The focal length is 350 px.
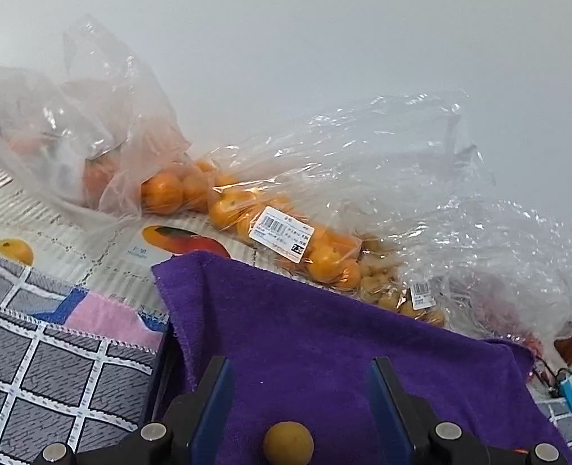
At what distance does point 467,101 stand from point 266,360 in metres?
0.376

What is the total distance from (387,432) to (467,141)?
1.337ft

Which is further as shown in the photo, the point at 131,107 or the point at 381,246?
the point at 381,246

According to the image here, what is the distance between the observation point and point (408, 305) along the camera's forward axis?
32.6cm

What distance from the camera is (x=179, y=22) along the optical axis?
32.9 cm

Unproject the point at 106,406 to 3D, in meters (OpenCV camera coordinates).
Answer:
(-0.093, 0.084, 0.142)

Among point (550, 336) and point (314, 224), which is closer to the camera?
point (314, 224)

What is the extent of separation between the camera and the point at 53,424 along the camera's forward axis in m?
0.120

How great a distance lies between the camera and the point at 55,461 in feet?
0.179

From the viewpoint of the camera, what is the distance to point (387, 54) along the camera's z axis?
347 millimetres

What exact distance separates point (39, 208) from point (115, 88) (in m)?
0.142

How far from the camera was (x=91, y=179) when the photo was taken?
0.817 ft

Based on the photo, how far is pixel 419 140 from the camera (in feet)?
1.059

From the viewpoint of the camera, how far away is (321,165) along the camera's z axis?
341 millimetres

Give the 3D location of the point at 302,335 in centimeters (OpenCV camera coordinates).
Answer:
(1.2, 7.5, 24.7)

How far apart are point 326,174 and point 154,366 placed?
25.3 cm
